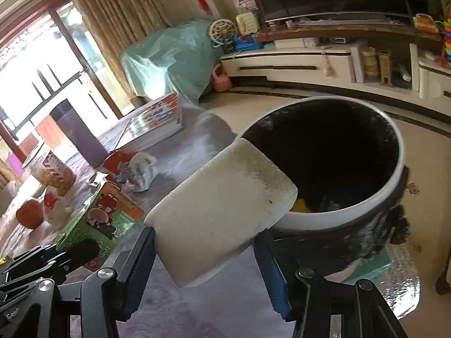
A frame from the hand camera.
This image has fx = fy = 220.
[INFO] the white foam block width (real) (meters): 0.050
